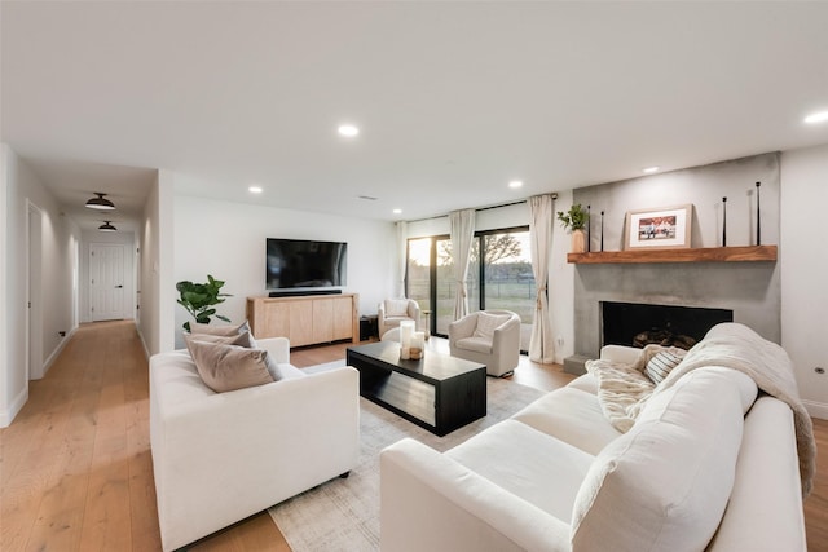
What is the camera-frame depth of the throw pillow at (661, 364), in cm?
210.9
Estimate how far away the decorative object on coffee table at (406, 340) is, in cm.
317.0
